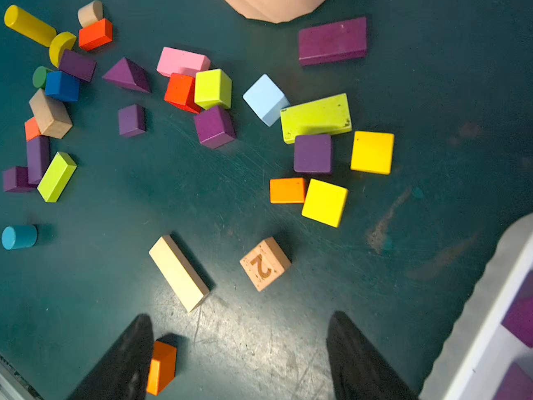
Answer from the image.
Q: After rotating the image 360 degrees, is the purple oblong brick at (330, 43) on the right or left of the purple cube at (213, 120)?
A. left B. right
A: B
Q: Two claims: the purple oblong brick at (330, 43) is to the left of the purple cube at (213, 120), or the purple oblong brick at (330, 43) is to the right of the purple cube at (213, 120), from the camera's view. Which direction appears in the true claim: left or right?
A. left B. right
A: B
